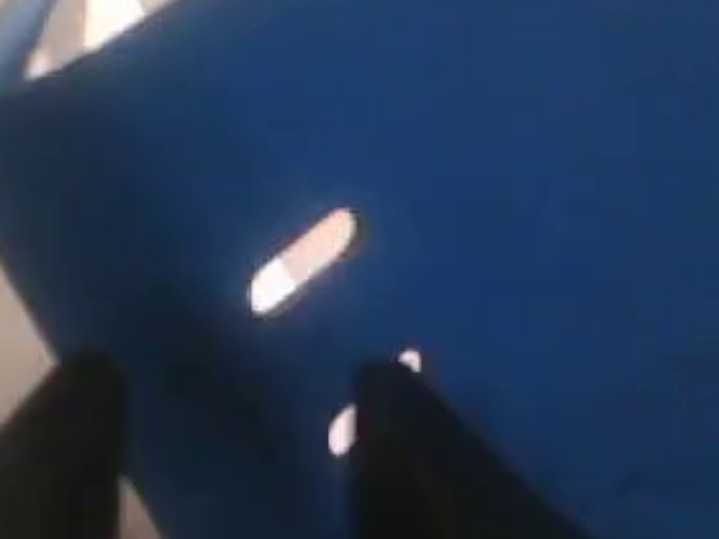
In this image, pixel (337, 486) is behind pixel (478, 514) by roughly 5.1 centimetres.
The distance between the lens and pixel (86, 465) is 9.4 centimetres.
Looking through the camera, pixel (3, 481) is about 8.8 centimetres away.
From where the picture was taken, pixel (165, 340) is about 13.4 centimetres away.
